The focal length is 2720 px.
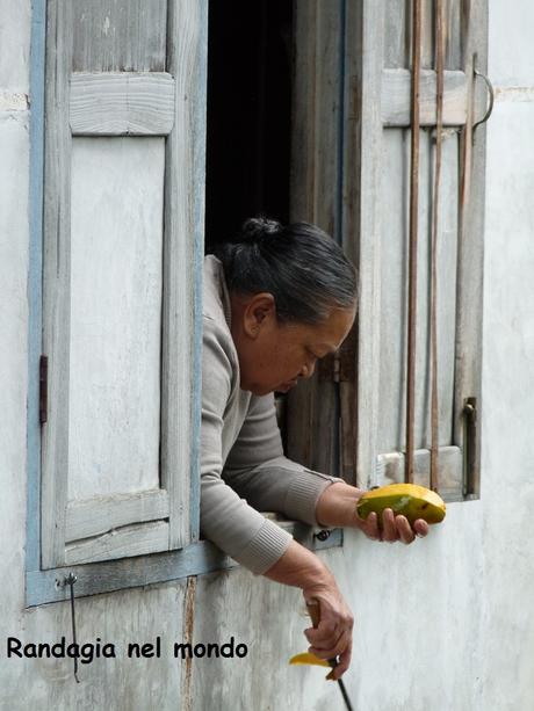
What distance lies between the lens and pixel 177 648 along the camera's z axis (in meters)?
7.01

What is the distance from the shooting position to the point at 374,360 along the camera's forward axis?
770 centimetres

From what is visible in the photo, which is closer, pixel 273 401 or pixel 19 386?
pixel 19 386

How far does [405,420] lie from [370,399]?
0.29 metres

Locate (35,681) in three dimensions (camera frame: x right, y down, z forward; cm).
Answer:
(-54, 76, 635)

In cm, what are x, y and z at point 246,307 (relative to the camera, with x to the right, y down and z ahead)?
(-5, -12, 707)

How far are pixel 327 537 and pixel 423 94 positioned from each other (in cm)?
130

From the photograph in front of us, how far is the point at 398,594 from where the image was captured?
8168 mm

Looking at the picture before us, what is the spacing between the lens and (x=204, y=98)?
22.2ft

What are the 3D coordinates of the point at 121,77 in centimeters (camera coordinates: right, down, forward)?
(-34, -65, 633)

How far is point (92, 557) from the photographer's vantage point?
6.43 meters

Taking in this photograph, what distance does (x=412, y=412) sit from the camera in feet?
25.8

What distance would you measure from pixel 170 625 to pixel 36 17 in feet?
5.76

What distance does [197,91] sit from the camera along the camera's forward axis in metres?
6.67

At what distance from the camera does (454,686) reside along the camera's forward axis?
8555mm

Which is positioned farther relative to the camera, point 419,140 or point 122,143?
point 419,140

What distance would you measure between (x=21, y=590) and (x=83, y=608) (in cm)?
35

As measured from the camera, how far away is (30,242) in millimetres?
6044

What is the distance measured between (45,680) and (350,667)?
5.64 feet

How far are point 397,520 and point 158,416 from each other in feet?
2.40

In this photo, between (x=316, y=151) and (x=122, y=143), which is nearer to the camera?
(x=122, y=143)
